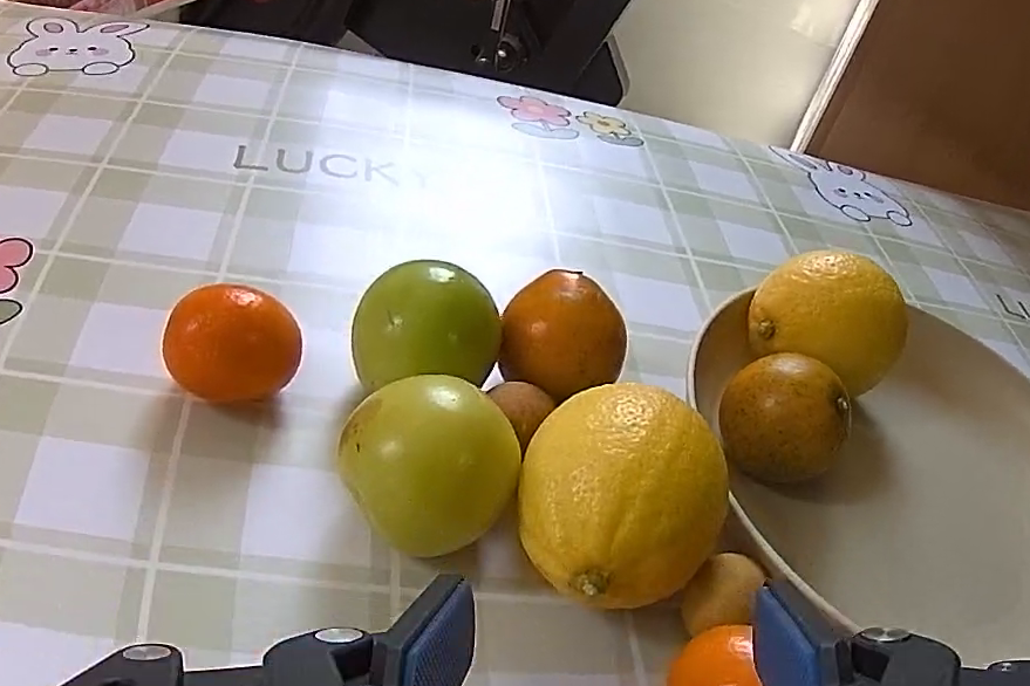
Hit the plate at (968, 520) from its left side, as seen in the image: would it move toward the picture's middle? No.
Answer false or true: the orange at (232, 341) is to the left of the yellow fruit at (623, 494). True.
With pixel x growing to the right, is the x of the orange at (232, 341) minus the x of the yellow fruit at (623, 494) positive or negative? Negative.
